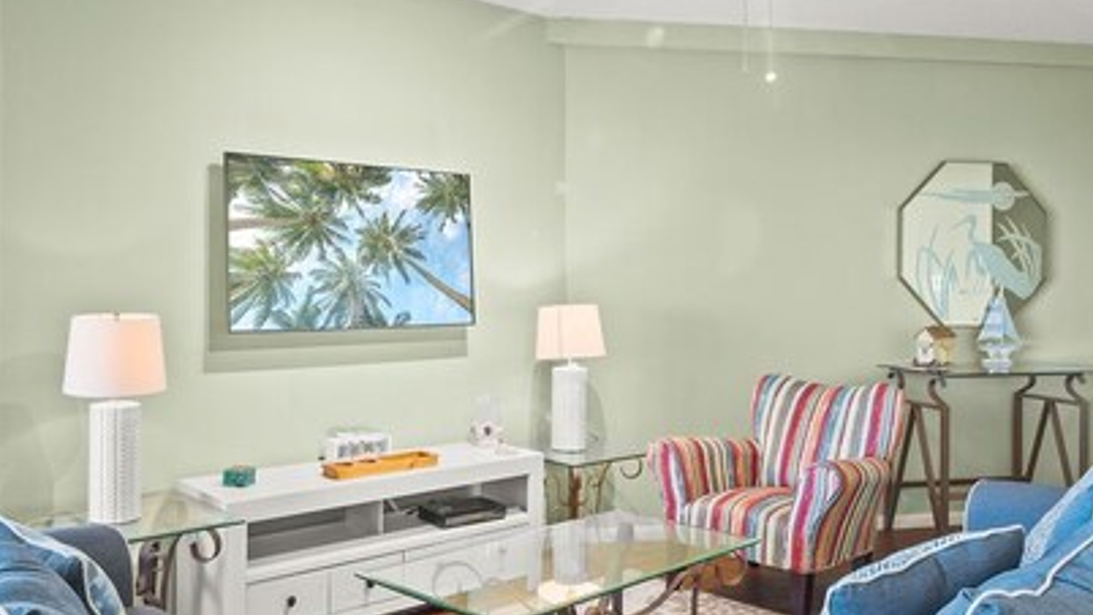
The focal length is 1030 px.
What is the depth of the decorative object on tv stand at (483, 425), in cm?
455.1
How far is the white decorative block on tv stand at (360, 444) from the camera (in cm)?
414.5
